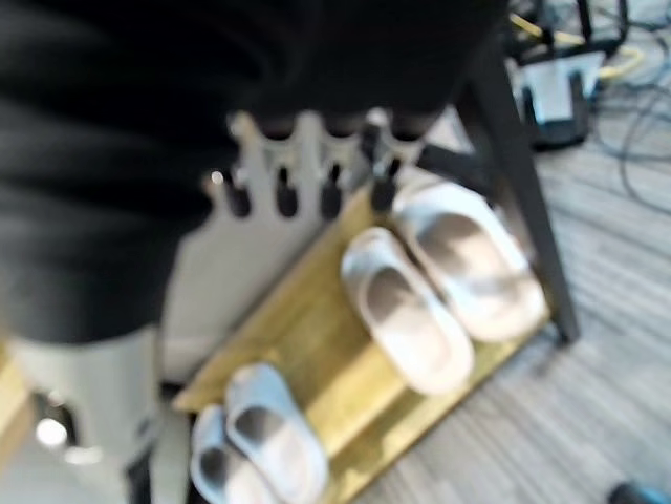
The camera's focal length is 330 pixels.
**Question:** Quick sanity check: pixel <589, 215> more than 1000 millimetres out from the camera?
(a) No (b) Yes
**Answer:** a

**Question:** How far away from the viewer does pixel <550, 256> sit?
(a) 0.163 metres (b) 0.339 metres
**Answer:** b

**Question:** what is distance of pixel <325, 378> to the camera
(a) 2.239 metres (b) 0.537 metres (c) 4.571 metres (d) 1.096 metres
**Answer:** b

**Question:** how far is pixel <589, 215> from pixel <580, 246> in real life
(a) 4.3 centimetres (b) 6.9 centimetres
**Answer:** b

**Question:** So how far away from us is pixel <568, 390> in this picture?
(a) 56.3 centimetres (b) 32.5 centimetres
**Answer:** a

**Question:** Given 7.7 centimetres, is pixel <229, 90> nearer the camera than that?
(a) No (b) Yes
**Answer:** b

